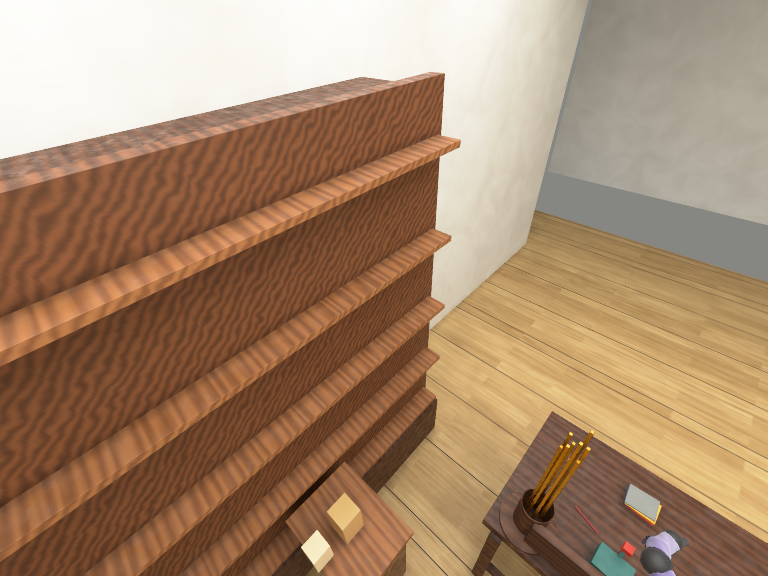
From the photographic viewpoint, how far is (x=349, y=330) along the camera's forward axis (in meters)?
1.624

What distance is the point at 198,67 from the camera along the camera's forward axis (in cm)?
126.5

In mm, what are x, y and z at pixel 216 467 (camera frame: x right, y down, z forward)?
(-640, 686, 1356)

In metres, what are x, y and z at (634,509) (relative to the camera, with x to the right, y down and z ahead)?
(1.204, 1.065, 1.706)

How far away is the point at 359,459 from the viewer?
7.384 ft

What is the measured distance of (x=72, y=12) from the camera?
3.260 feet

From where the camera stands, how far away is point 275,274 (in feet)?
3.847

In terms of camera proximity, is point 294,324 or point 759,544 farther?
point 759,544

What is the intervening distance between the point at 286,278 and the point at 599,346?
3.388m

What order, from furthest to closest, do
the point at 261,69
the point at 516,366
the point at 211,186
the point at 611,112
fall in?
the point at 611,112, the point at 516,366, the point at 261,69, the point at 211,186

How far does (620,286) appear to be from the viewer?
414.8 centimetres

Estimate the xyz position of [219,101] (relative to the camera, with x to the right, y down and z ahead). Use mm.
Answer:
(-630, -715, 1360)

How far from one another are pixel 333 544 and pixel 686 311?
418.0 cm

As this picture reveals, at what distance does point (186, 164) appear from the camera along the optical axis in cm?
83.8

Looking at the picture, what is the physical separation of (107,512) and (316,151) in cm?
127.4

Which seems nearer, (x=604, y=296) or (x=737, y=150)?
(x=604, y=296)

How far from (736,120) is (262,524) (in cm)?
695.8

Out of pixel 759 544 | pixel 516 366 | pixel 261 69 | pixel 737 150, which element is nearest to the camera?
pixel 261 69

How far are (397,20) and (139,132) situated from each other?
4.600ft

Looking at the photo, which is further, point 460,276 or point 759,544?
point 460,276

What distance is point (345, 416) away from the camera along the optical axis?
76.55 inches

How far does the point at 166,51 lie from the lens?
1.181 metres

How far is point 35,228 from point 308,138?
66.4 centimetres
